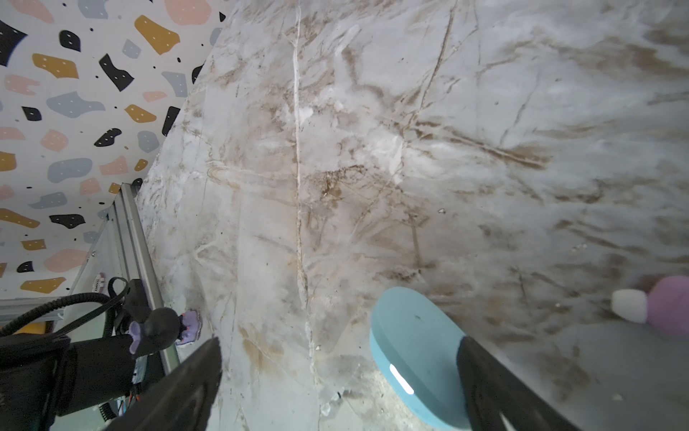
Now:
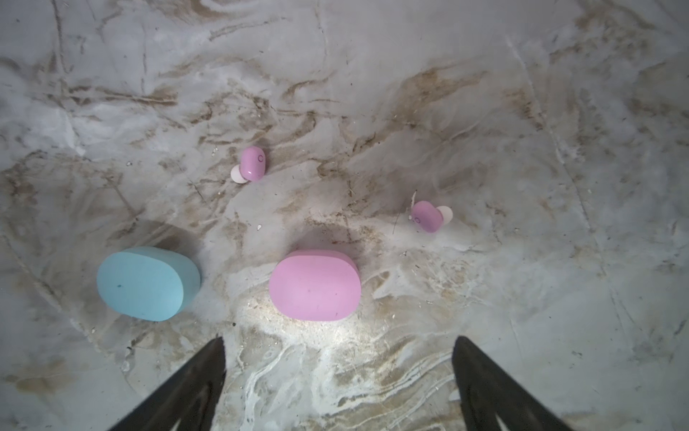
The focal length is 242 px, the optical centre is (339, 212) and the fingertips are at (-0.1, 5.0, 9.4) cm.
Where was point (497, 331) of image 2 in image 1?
out of view
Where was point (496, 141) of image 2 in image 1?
out of view
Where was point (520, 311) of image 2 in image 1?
out of view
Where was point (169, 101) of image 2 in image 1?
[534, 163]
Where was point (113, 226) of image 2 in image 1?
[390, 264]
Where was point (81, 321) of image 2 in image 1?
[313, 331]
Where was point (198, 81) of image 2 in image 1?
[597, 151]
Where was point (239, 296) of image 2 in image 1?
out of view
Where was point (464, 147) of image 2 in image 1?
out of view
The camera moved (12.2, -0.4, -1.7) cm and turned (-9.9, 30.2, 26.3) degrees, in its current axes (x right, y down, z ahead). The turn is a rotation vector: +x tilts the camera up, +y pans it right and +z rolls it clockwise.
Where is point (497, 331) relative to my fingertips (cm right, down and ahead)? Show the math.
Same point in image 1: out of view, so can't triangulate
Estimated depth ≈ 17.6 cm
Right of the camera ≈ 11.6 cm
Down from the camera ≈ 8.1 cm
From the fingertips = (right, down, depth) − fingertips = (11.6, 8.1, 17.6) − (-0.1, 5.0, 9.4) = (11.7, 3.1, 8.2) cm
If I closed now, would that point be between the fingertips? no
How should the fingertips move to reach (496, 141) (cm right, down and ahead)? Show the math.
Same point in image 1: out of view, so can't triangulate
Estimated depth ≈ 16.3 cm
Right of the camera ≈ 10.6 cm
Down from the camera ≈ -4.5 cm
From the fingertips = (right, down, depth) − fingertips = (10.6, -4.5, 16.3) − (-0.1, 5.0, 9.4) = (10.7, -9.5, 6.9) cm
If I closed now, would that point be between the fingertips? no
